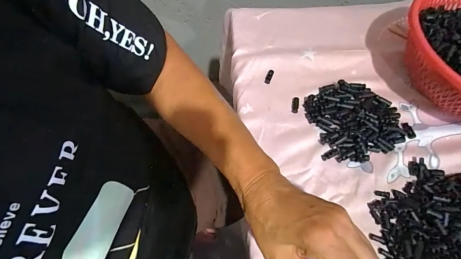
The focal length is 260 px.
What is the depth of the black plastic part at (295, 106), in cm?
40.5
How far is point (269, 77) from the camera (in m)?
0.428
